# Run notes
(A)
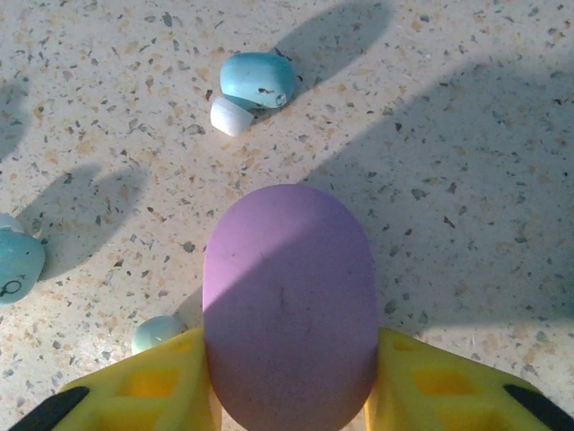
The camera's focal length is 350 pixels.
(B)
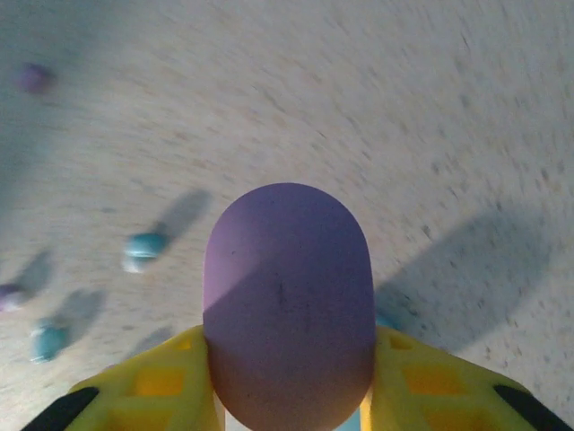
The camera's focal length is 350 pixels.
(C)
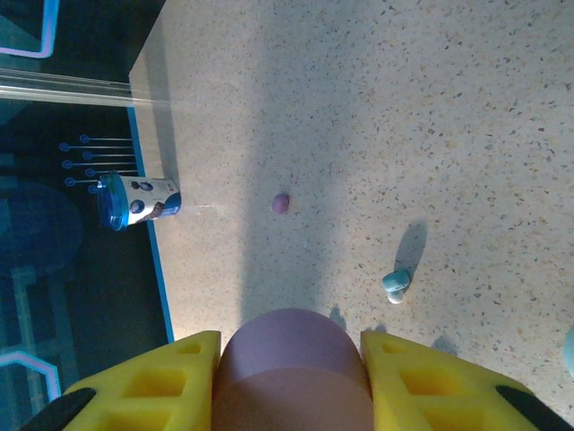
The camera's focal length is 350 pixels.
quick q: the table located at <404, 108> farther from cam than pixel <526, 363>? yes
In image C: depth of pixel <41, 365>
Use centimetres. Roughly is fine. 63
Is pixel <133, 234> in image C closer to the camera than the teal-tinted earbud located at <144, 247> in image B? no
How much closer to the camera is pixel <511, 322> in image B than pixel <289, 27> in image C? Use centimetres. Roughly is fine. 18
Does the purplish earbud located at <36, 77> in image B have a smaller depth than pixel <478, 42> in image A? no
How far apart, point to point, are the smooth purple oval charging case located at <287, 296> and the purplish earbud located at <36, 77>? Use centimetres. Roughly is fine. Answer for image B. 27
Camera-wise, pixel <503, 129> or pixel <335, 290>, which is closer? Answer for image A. pixel <335, 290>
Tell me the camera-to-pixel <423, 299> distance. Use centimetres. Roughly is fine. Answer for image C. 26
